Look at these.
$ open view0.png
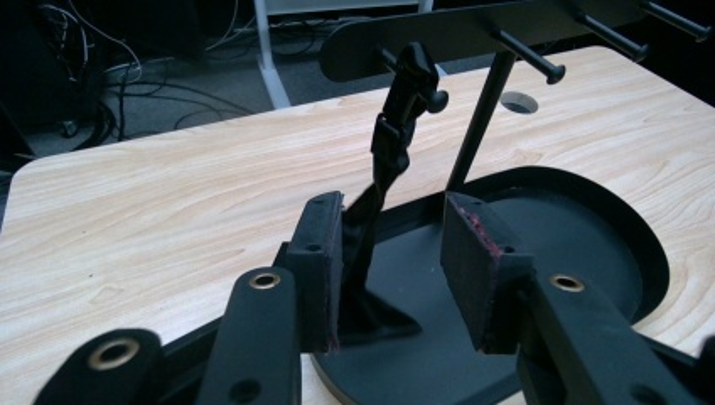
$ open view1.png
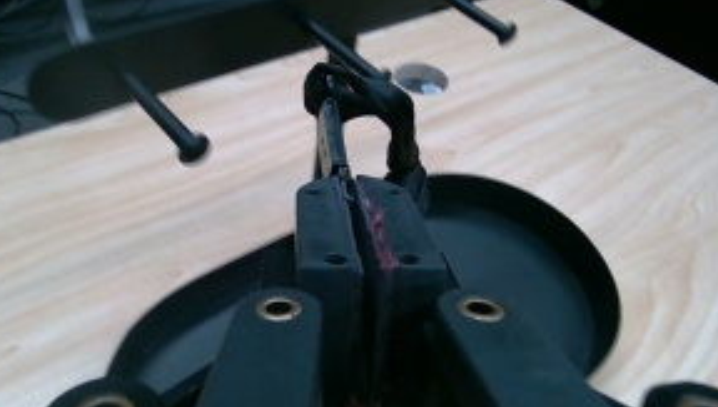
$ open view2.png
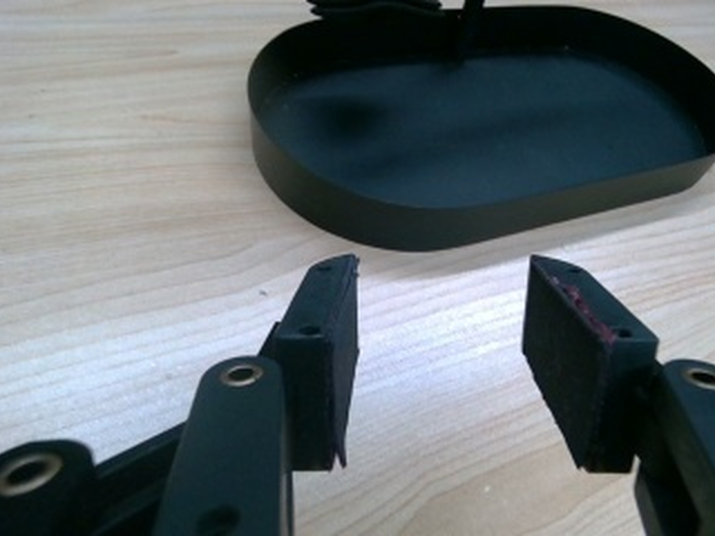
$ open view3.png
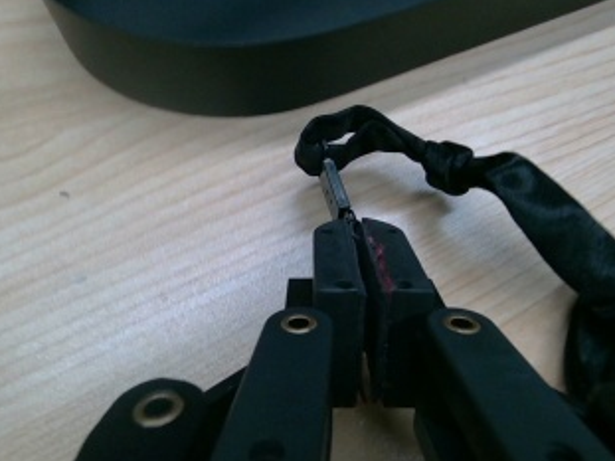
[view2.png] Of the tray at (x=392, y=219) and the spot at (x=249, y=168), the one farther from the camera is the spot at (x=249, y=168).
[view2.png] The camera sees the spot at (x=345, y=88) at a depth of 11.2 in.
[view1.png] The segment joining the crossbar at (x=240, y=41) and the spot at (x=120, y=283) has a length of 8.0 in.
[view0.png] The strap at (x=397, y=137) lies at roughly 5.6 in from the camera.
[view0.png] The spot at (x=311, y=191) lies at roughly 13.7 in from the camera.
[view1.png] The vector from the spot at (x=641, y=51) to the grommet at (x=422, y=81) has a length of 9.8 in.
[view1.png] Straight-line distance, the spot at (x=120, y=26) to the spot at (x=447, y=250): 62.4 in.
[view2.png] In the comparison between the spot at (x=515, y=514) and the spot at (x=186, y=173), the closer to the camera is the spot at (x=515, y=514).
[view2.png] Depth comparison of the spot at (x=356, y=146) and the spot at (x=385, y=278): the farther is the spot at (x=356, y=146).
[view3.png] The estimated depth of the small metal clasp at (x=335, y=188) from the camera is 4.3 in.
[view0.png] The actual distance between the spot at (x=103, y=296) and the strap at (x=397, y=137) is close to 10.1 in.
